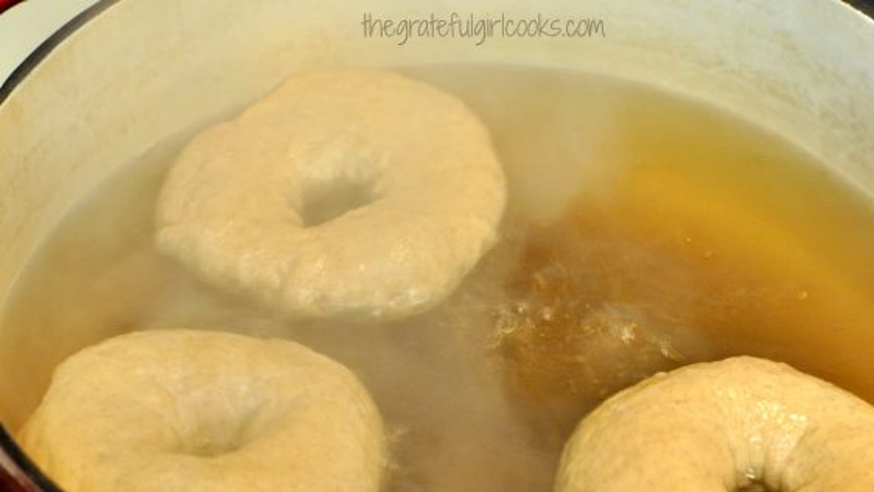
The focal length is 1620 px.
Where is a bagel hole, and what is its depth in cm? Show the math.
Pixel: (333, 200)
Edges: (300, 212), (372, 187)
Apparent span = √((372 − 300)² + (212 − 187)²) = 76 px
Real span ≈ 2.4 cm
Distance = focal length × real span / apparent span = 1620 × 2.4 / 76 = 51.2 cm
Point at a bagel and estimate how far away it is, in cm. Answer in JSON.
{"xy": [702, 475], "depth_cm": 42.4}
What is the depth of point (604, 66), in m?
0.576
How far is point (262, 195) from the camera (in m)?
0.502
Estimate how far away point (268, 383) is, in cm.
44.7
